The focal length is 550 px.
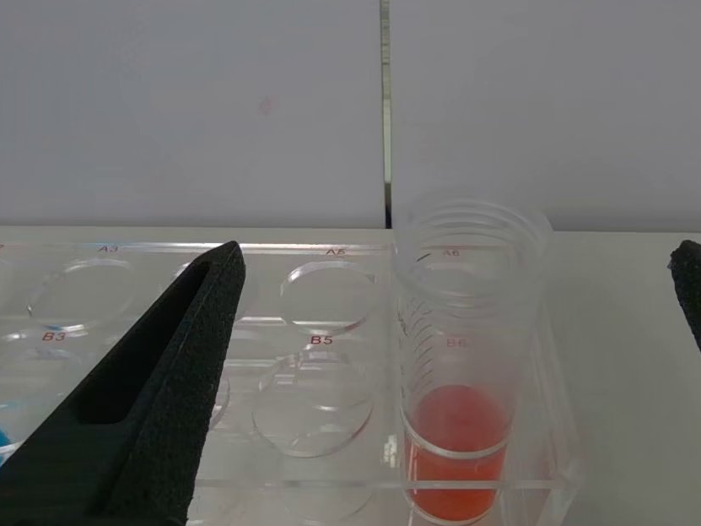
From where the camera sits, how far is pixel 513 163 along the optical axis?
0.281 m

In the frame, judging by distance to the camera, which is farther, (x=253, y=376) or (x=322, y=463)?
(x=253, y=376)

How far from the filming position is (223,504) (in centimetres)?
20.0

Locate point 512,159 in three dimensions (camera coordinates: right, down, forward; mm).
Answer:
(85, -54, 279)

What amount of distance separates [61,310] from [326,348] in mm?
134

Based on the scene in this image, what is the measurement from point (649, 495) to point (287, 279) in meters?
0.187

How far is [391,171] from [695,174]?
0.548 ft

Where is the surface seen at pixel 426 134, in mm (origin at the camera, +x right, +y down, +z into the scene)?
(39, -64, 272)

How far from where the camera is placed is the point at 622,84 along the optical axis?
247mm

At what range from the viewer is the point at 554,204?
299 mm

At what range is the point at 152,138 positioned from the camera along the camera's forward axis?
284mm

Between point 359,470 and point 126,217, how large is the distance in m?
0.204

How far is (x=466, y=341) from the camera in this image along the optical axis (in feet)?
0.646

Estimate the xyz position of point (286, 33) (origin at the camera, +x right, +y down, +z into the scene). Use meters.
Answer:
(-0.027, -0.100, 0.243)

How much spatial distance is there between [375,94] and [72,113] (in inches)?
5.77

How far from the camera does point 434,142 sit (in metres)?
0.275

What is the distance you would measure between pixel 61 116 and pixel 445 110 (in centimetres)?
18.6

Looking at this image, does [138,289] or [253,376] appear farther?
[138,289]

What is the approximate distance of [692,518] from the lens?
0.614ft

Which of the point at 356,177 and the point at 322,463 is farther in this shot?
the point at 356,177

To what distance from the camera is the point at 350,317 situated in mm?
255

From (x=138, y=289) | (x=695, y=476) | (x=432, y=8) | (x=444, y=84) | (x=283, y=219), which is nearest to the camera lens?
(x=695, y=476)

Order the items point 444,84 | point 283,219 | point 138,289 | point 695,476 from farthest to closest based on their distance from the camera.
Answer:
point 283,219 → point 138,289 → point 444,84 → point 695,476
